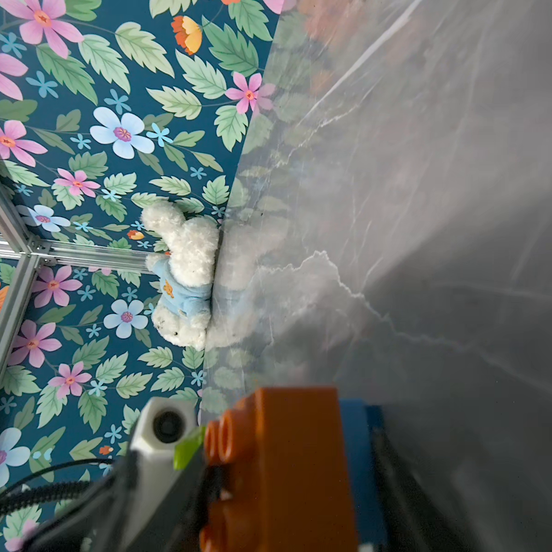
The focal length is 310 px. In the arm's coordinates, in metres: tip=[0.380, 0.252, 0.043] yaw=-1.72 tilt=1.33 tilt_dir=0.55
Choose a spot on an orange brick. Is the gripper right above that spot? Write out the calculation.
Orange brick: at (285, 468)
Going straight down, the gripper lands at: (381, 441)
Offset right in the picture ≈ 0.028 m (measured in the arm's xy plane; from this camera angle, the point appears left of the landing spot)
Offset up in the picture ≈ -0.001 m
Picture right, in the arm's axes = (cos(yaw), sin(yaw)) = (cos(-1.72), sin(-1.72)) = (-0.149, -0.989)
Picture up, in the arm's axes = (-sin(yaw), cos(yaw)) = (0.989, -0.149)
Move = offset right × picture right + offset up × picture up = 0.028 × (-0.149, -0.989) + (-0.001) × (0.989, -0.149) = (-0.005, -0.028) m
Target = tip + move = (0.380, 0.252) + (-0.005, -0.028) = (0.375, 0.224) m
Length of the move = √((-0.005)² + (-0.028)²) = 0.028 m
Lined up (within 0.02 m)? 0.028 ≥ 0.02, so no
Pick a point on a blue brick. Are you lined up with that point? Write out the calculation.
Blue brick: at (362, 453)
Going straight down, the gripper lands at: (381, 441)
Offset right in the picture ≈ 0.016 m (measured in the arm's xy plane; from this camera angle, the point appears left of the landing spot)
Offset up in the picture ≈ -0.001 m
Picture right, in the arm's axes = (cos(yaw), sin(yaw)) = (cos(-1.72), sin(-1.72)) = (-0.149, -0.989)
Picture up, in the arm's axes = (-sin(yaw), cos(yaw)) = (0.989, -0.149)
Move = offset right × picture right + offset up × picture up = 0.016 × (-0.149, -0.989) + (-0.001) × (0.989, -0.149) = (-0.003, -0.016) m
Target = tip + move = (0.380, 0.252) + (-0.003, -0.016) = (0.377, 0.236) m
Length of the move = √((-0.003)² + (-0.016)²) = 0.016 m
Lined up (within 0.02 m)? 0.016 < 0.02, so yes
